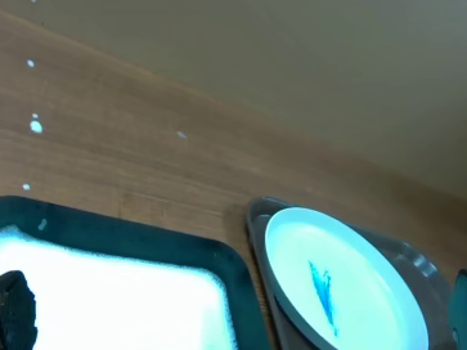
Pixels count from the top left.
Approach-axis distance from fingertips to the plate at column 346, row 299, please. roughly 22.8 cm
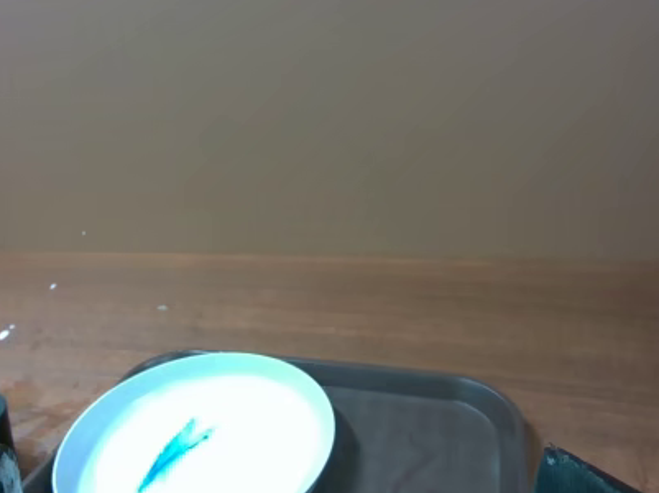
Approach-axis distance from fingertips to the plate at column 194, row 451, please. roughly 20.8 cm
